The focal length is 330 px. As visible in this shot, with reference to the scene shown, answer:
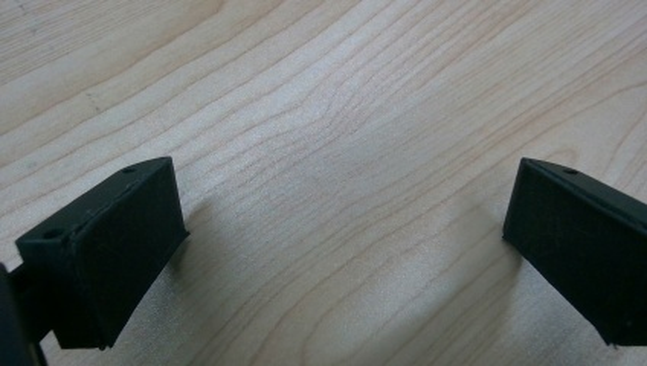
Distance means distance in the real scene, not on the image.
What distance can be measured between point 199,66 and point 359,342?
104 millimetres

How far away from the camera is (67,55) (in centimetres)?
11.8

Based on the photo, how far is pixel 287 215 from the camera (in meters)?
0.099

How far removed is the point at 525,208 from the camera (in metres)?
0.079

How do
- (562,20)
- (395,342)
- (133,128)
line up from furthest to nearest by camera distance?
(562,20) > (133,128) > (395,342)

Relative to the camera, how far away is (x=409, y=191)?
10.2 cm

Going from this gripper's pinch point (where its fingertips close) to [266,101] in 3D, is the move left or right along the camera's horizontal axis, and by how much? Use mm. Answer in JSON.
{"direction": "left", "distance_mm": 24}

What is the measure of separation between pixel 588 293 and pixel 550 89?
8.1 centimetres

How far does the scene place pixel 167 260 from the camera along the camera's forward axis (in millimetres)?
79

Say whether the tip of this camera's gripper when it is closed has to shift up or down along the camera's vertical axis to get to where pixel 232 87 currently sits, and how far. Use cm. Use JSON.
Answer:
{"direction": "up", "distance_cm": 2.8}

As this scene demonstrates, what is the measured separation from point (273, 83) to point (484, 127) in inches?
2.89

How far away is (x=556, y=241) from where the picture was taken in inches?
2.82

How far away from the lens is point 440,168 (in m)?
0.105

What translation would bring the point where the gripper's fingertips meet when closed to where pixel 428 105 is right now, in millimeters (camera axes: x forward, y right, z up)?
(6, 31, 22)

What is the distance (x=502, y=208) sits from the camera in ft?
0.331

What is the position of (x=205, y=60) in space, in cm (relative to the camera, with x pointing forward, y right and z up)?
(11.8, -4.3, 4.4)

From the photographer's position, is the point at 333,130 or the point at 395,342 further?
the point at 333,130

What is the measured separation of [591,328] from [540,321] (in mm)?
13

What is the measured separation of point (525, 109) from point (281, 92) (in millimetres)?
85

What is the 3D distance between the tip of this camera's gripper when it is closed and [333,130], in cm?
1.3

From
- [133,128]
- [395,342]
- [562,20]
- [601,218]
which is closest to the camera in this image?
[601,218]

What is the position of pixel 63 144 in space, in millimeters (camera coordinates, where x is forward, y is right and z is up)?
(105, -83, 13)

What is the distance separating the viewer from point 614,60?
123 mm

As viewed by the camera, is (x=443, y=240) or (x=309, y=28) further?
(x=309, y=28)

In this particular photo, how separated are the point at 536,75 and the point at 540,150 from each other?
31 millimetres

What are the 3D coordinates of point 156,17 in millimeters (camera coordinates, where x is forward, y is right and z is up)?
(125, -64, 63)

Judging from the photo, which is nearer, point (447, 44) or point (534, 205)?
point (534, 205)
